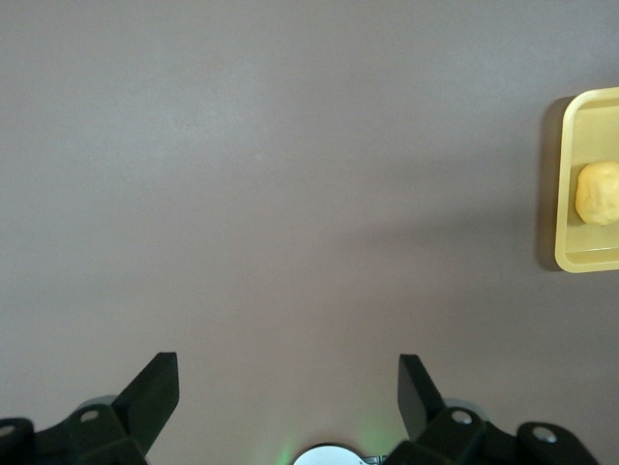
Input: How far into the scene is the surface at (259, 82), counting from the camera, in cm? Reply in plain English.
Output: The surface at (259, 82) appears at a camera distance of 53.3 cm.
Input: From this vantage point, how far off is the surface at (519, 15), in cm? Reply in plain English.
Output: In camera coordinates, the surface at (519, 15) has a depth of 50.1 cm.
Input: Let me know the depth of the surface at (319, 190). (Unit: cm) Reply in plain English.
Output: The surface at (319, 190) sits 56.5 cm from the camera.
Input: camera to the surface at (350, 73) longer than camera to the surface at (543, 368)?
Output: nope
